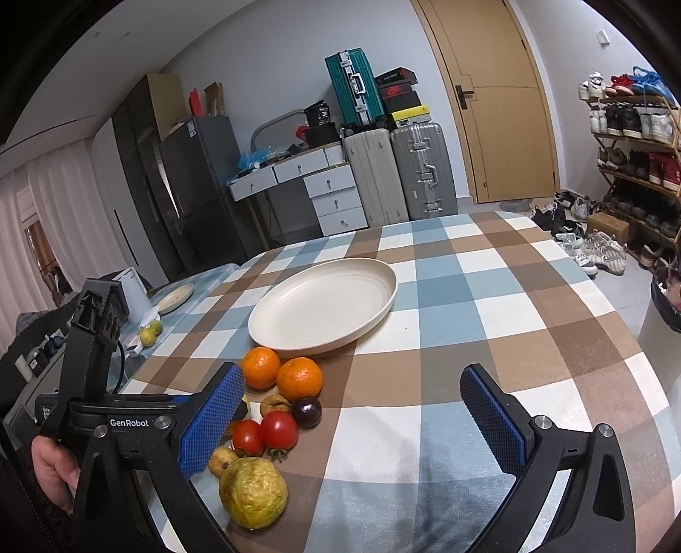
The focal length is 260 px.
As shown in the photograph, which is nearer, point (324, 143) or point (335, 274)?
point (335, 274)

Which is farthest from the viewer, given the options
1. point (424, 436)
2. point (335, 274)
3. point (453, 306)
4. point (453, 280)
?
point (335, 274)

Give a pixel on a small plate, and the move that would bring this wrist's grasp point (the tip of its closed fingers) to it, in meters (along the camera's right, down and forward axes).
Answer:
(175,297), offset (-0.701, -0.026, 0.737)

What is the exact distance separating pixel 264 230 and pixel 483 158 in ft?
6.65

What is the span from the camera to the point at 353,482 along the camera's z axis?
0.470 feet

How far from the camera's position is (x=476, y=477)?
0.394 ft

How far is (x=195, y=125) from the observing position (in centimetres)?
149.0

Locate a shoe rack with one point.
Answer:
(634, 170)

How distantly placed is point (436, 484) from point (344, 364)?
14.6cm

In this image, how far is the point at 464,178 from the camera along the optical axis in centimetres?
195.8

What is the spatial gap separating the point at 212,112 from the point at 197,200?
938mm

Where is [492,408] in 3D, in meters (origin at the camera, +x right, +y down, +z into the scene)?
(0.051, 0.042, 0.079)

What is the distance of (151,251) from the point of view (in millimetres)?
2336

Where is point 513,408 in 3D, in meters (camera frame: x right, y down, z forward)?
(0.056, 0.040, 0.072)

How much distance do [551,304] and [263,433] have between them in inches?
11.94

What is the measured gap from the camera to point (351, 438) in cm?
17.5

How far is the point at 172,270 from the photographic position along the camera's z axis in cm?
245.0

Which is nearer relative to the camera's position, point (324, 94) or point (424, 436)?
point (424, 436)

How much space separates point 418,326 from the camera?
10.41 inches
